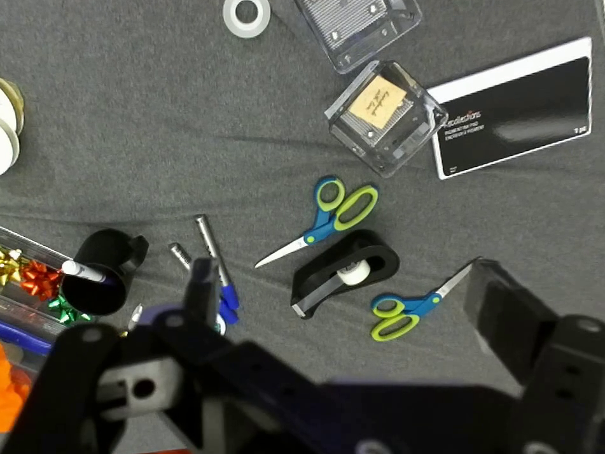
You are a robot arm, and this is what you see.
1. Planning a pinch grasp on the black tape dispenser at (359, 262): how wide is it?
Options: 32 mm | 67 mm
67 mm
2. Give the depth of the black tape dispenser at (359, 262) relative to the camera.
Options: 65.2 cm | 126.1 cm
65.2 cm
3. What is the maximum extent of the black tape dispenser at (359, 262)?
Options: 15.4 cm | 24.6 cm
15.4 cm
